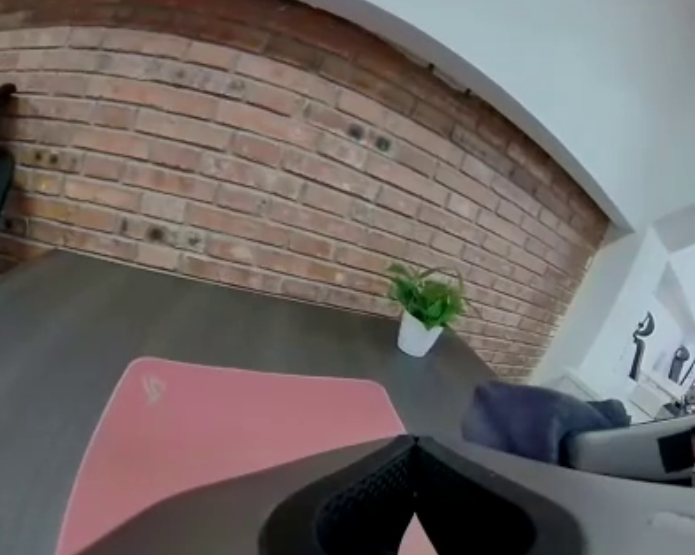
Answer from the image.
The vector from the point at (386, 356) to the cloth at (536, 419) has a length of 0.450 meters.
The direct distance between the point at (598, 124) and the point at (230, 361) works out to 1.128 meters.
The depth of the cloth at (536, 419) is 0.126 meters.
The point at (319, 322) and the point at (305, 439) are 0.336 meters apart.
